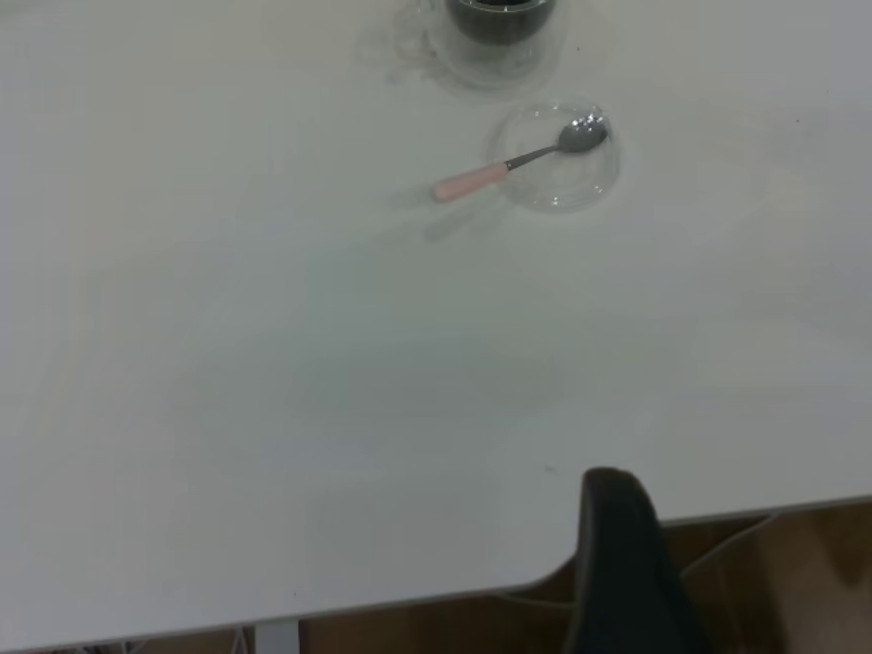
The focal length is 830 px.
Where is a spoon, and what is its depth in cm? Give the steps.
Pixel: (586, 132)
Edge pixels: (434, 198), (606, 125)
Size in pixels = √((606 - 434)² + (198 - 125)²) = 187 px
Physical size ≈ 12.9 cm
Distance = focal length × physical size / size in pixels = 830 × 12.9 / 187 = 57.3 cm
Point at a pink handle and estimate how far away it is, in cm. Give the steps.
Pixel: (450, 190)
Edge pixels: (433, 196), (506, 167)
Size in pixels = √((506 - 433)² + (196 - 167)²) = 79 px
Physical size ≈ 5.3 cm
Distance = focal length × physical size / size in pixels = 830 × 5.3 / 79 = 55.7 cm
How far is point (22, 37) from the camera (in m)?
0.616
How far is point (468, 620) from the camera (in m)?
1.290
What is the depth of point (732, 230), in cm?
54.1
